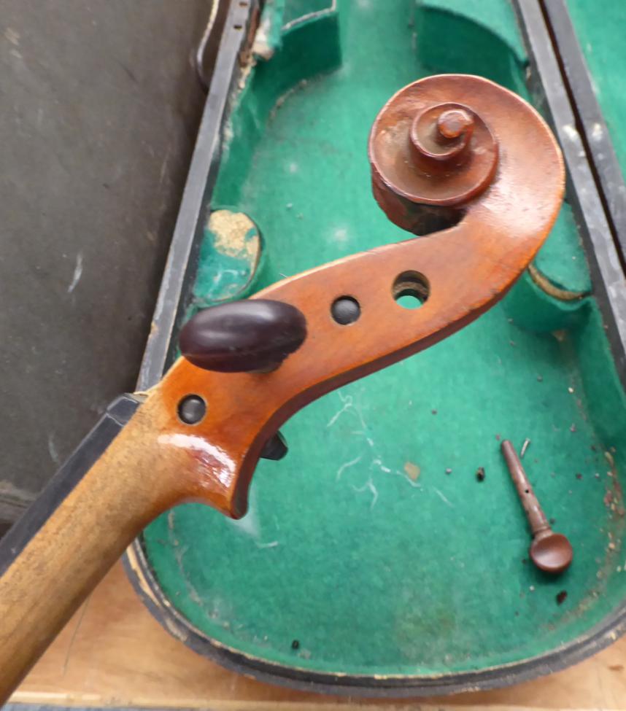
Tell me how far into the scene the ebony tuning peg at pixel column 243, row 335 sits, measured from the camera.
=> about 5.6 inches
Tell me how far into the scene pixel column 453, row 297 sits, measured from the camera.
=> about 7.1 inches
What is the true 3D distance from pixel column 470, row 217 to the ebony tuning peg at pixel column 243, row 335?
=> about 2.6 inches
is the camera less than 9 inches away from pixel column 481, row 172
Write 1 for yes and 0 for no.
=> 1
